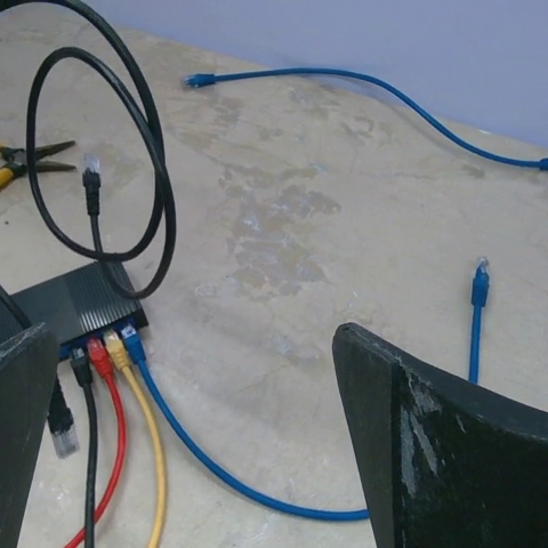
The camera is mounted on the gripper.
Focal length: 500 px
Robot, how far are your fingertips from the yellow plug at 112,341?
[A] 14.6 centimeters
[B] 45.8 centimeters
[C] 81.0 centimeters
[D] 25.9 centimeters
D
